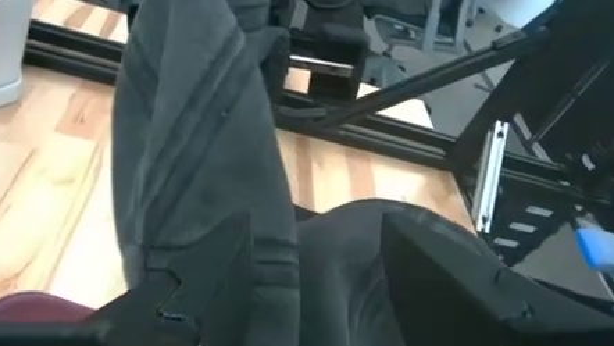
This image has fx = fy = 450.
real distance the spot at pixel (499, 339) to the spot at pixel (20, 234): 16.7 inches.
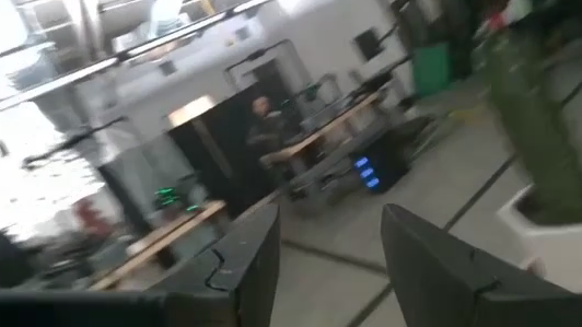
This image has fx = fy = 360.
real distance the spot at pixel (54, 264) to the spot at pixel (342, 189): 106.6 inches.
